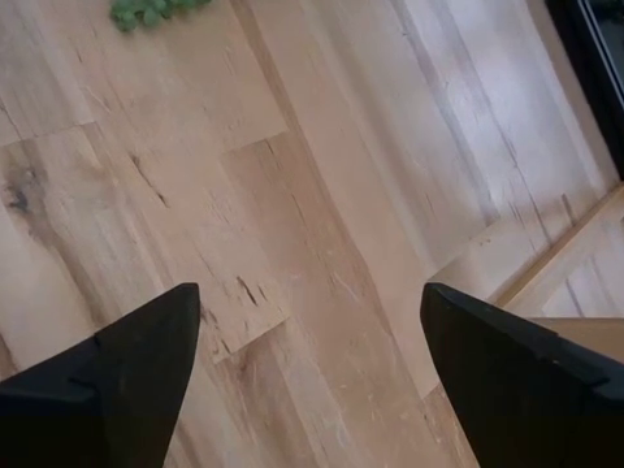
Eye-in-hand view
nearer item, the point at <104, 118> vs the point at <614, 61>:
the point at <104, 118>
distance from camera to the point at <148, 241>:
6.5 in
nearer to lens (the point at <477, 105> / the point at <96, 137>):
the point at <96, 137>
depth of the point at <549, 213>:
12.9 in
the point at <294, 30> distance from lens:
9.0 in
